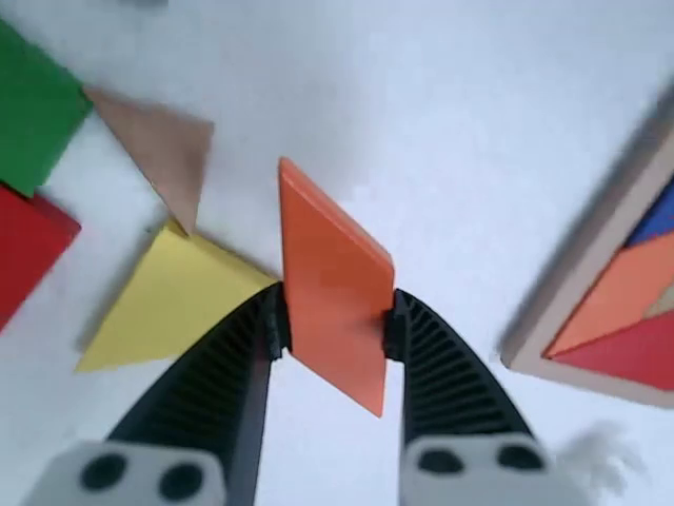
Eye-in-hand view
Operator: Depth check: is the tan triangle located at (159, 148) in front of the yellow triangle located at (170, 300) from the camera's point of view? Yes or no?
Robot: yes
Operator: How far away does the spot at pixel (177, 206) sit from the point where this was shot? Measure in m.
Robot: I'd say 0.138 m.
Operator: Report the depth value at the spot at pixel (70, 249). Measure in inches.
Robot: About 5.9 in from the camera.
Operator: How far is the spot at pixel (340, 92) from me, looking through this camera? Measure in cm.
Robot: Around 13.7 cm.
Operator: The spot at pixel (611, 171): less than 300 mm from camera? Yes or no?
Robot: yes
